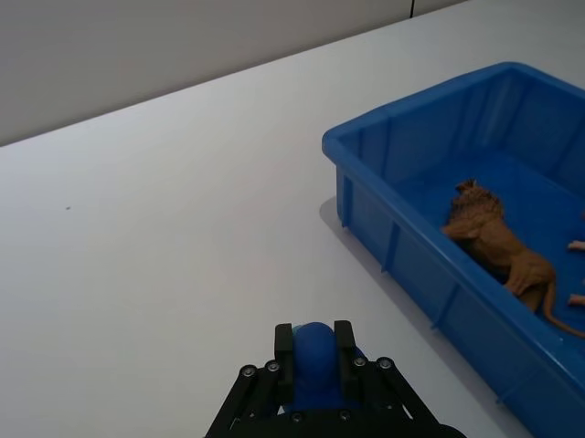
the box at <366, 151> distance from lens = 0.237 m
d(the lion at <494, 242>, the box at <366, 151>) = 0.095 m
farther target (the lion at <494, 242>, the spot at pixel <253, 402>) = the lion at <494, 242>
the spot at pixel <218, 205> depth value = 0.272 m
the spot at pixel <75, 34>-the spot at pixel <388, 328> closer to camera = the spot at pixel <388, 328>
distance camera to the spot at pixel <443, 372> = 0.185 m
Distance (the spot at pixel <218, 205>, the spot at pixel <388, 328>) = 0.148 m
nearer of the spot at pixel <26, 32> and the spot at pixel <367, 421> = the spot at pixel <367, 421>
